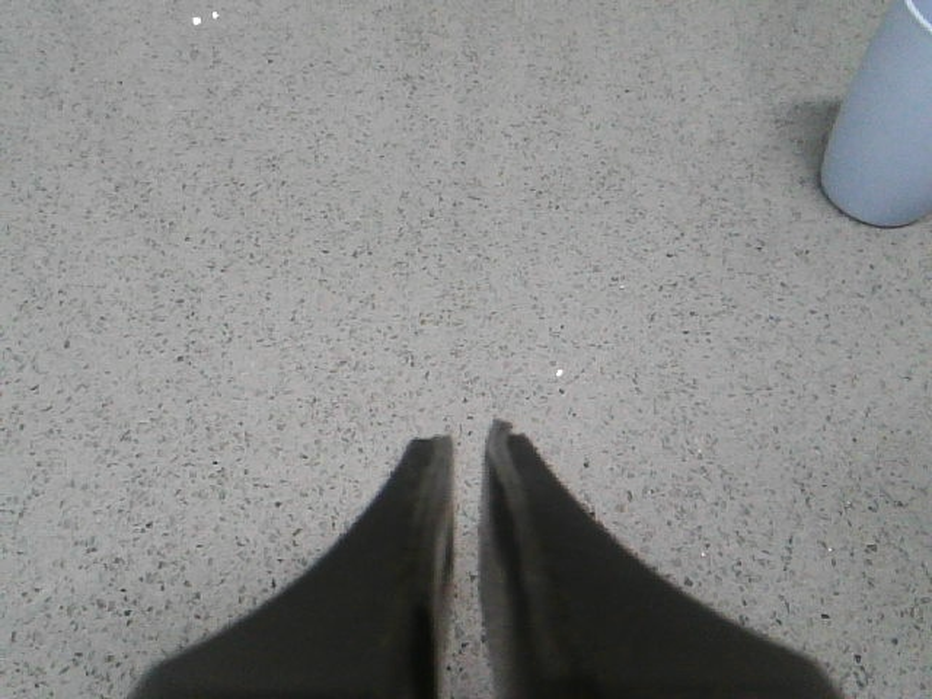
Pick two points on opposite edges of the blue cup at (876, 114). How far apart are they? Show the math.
Real size ≈ 9.2 cm
Opposite edges: (876, 32), (876, 224)
Apparent size = 224 − 32 = 192 px
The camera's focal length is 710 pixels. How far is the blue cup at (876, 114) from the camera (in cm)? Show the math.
Depth = focal length × real size / apparent size = 710 × 9.2 / 192 = 34.0 cm
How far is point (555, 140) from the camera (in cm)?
38.5
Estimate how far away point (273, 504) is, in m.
0.271
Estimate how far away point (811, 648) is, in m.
0.250
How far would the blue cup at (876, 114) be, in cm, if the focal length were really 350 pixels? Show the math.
Depth = focal length × real size / apparent size = 350 × 9.2 / 192 = 16.8 cm
